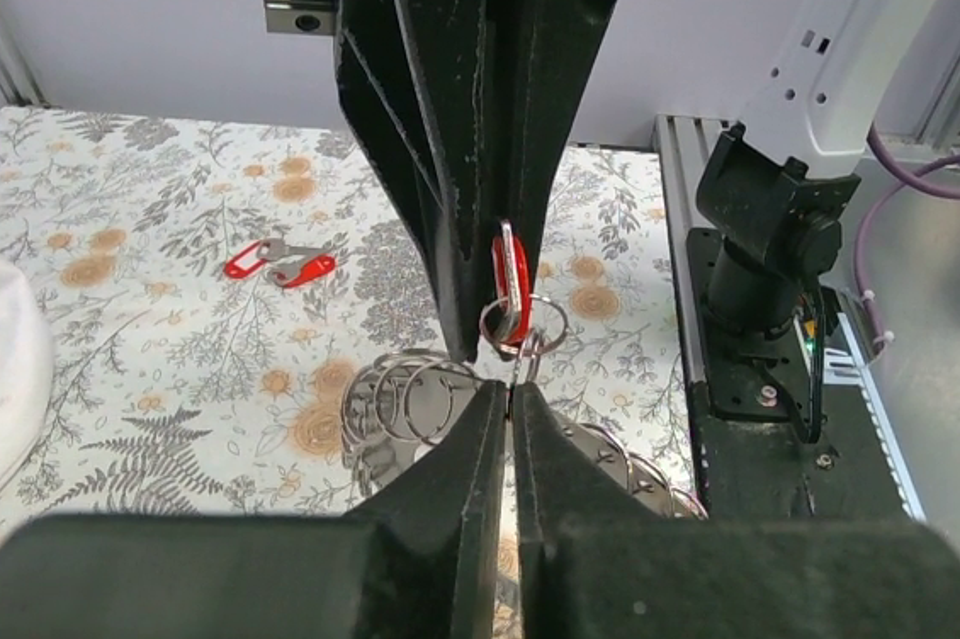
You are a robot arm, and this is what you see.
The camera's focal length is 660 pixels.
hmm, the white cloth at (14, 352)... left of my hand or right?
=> Relative to the end effector, the white cloth at (14, 352) falls on the left.
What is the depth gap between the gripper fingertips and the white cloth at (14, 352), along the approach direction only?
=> The along-axis distance from the fingertips to the white cloth at (14, 352) works out to 17.3 centimetres.
